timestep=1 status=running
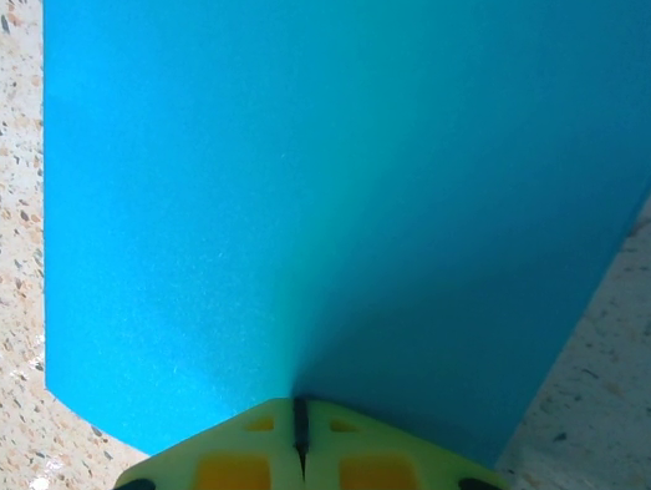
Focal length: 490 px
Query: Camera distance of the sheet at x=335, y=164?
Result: approx. 0.07 m
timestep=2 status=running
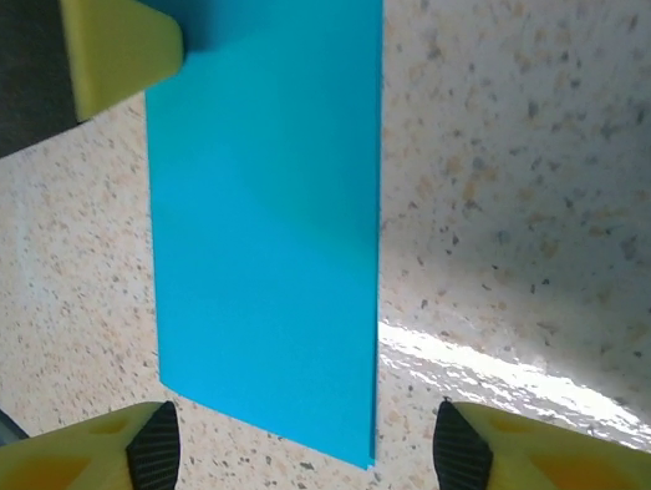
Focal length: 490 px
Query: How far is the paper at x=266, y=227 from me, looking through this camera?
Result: approx. 0.15 m
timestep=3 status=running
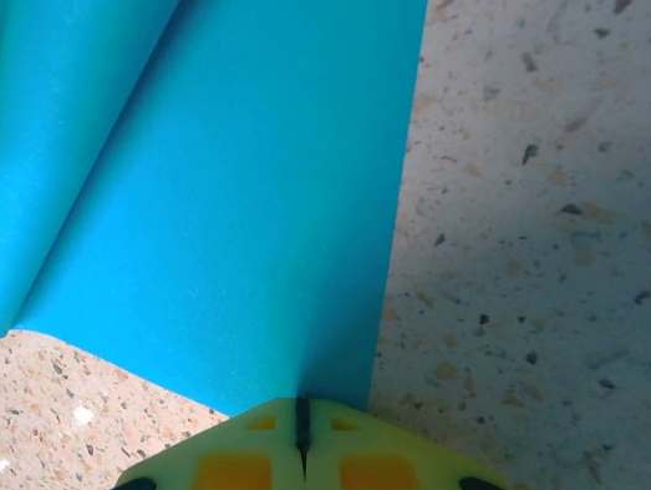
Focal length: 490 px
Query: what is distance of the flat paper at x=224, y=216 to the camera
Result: approx. 0.09 m
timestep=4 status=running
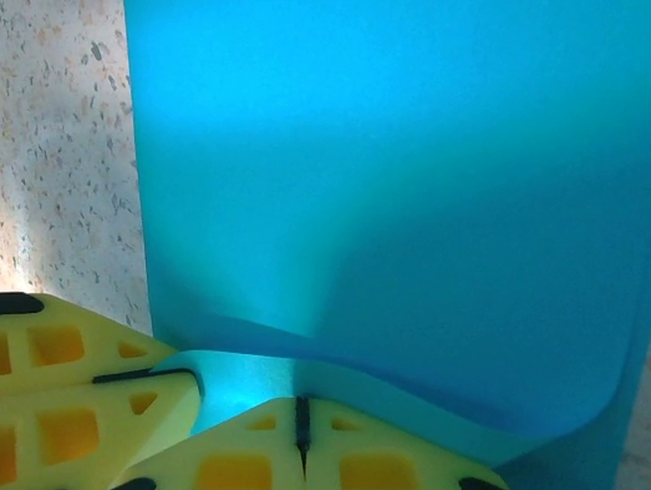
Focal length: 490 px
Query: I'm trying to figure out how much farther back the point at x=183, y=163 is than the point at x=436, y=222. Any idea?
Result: approx. 0.03 m
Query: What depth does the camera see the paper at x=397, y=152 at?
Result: approx. 0.07 m
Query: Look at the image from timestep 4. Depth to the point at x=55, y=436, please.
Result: approx. 0.09 m
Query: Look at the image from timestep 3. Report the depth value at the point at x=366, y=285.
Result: approx. 0.08 m
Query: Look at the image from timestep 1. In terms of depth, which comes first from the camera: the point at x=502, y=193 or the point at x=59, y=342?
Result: the point at x=502, y=193
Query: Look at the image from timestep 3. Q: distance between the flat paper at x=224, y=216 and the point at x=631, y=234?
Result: approx. 0.06 m
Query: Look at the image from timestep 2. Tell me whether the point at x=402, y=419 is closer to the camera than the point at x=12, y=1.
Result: nope
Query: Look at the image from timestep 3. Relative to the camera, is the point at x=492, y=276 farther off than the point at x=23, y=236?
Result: nope
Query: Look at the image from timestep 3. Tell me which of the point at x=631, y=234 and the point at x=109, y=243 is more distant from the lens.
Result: the point at x=109, y=243
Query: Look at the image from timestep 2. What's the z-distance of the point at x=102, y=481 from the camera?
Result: approx. 0.06 m
